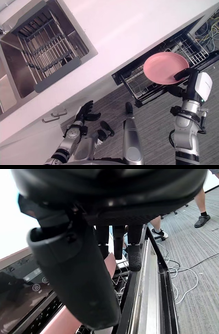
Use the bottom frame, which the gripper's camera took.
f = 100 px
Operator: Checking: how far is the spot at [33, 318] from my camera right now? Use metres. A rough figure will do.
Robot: 0.22 m.
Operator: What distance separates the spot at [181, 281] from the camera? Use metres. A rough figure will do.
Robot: 0.80 m.
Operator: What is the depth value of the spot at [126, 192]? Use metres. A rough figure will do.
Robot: 0.04 m.
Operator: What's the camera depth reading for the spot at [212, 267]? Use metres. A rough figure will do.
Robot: 0.75 m.
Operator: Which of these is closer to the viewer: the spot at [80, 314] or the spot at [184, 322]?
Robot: The spot at [80, 314].
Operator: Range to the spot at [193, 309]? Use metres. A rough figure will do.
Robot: 0.59 m.
